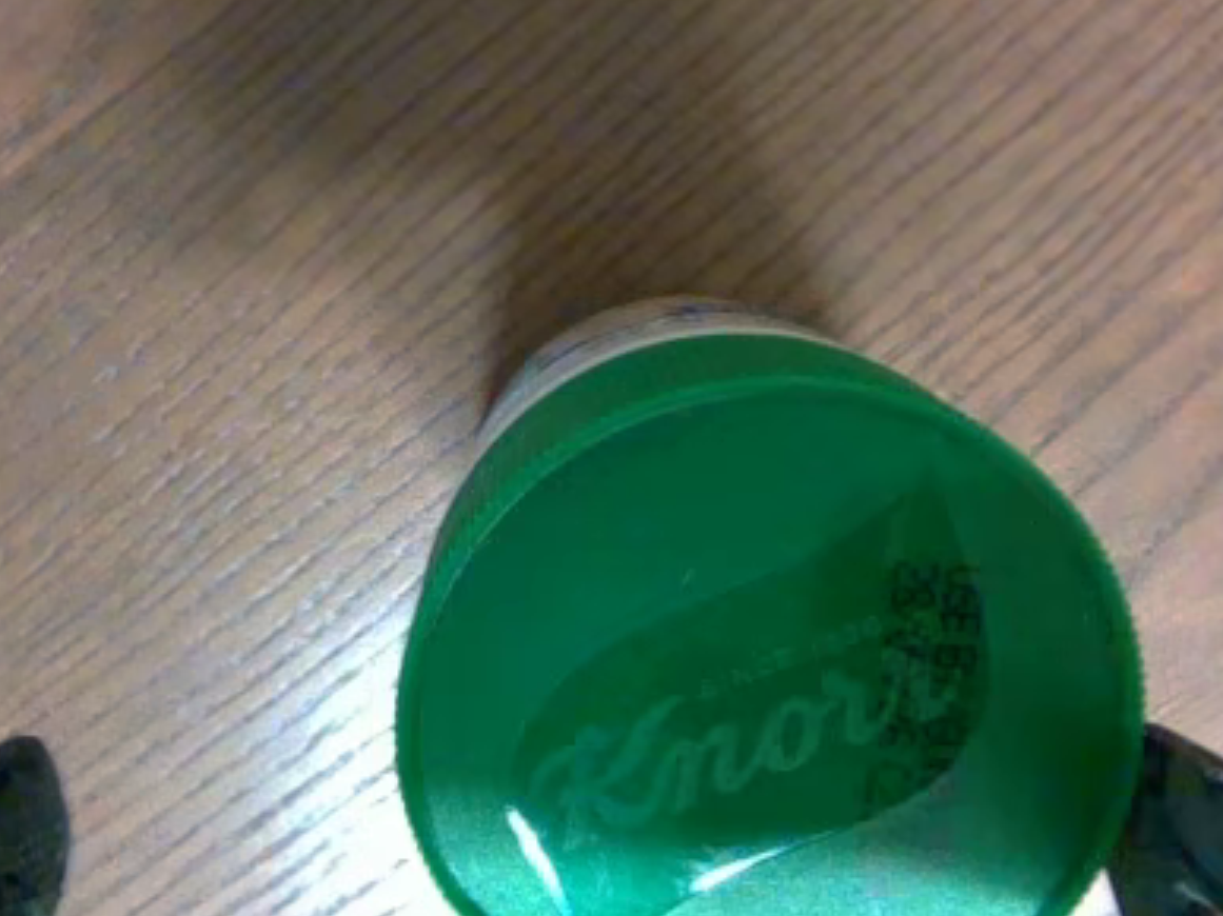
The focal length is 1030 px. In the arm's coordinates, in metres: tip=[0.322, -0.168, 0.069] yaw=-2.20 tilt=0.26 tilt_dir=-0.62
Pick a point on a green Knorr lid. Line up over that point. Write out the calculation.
Green Knorr lid: pixel (775, 690)
Going straight down, the gripper lands at: (563, 826)
Error right in the picture ≈ 0.017 m
Error up in the picture ≈ 0.016 m
Picture right, in the arm's axes = (cos(yaw), sin(yaw)) = (cos(-2.20), sin(-2.20)) = (-0.589, -0.808)
Picture up, in the arm's axes = (-sin(yaw), cos(yaw)) = (0.808, -0.589)
Move = error right · picture right + error up · picture up = 0.017 · (-0.589, -0.808) + 0.016 · (0.808, -0.589) = (0.003, -0.023) m
Goal = tip + move = (0.322, -0.168) + (0.003, -0.023) = (0.325, -0.191) m
Length of the move = √(0.003² + (-0.023)²) = 0.023 m
Lined up already (within 0.02 m)? 0.023 ≥ 0.02, so no
